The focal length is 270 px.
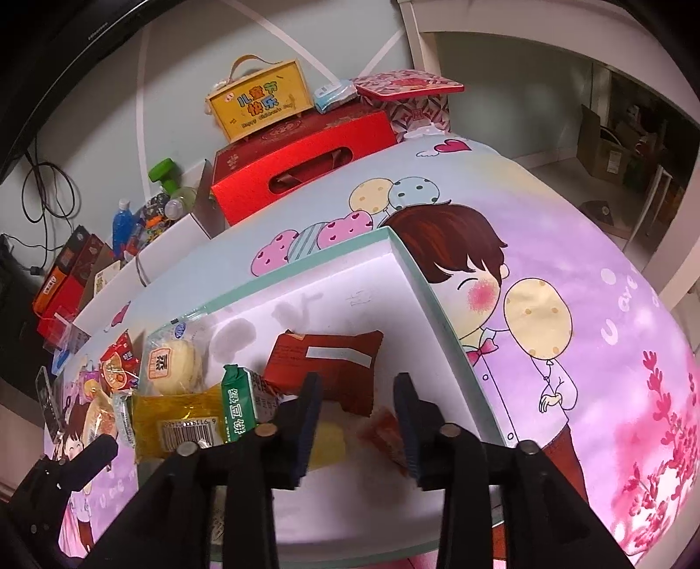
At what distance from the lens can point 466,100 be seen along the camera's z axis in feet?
2.104

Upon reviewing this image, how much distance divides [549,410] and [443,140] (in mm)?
378

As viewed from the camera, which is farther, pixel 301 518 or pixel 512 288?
pixel 512 288

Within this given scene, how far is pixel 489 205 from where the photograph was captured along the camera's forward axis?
0.234 metres

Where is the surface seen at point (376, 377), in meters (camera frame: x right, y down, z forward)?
(0.016, 0.048, 0.186)

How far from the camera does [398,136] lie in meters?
0.475

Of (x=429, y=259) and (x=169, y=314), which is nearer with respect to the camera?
(x=429, y=259)

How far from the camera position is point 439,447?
7.5 cm

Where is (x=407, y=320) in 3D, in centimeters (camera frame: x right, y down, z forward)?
(4.1, 0.9, 20.4)

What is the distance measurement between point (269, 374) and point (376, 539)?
0.136 m

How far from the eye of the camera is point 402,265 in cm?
22.6

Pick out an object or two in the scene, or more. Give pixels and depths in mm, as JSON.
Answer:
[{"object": "small red packet", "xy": [385, 433], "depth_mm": 163}, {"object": "tray", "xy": [411, 272], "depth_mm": 208}]

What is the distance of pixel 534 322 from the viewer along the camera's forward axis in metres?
0.167

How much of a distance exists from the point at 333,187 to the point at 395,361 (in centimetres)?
25.1

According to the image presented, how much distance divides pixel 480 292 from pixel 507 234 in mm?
72

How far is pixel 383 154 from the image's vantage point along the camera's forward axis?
345mm

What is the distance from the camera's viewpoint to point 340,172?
0.351 metres

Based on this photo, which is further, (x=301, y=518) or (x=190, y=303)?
(x=190, y=303)
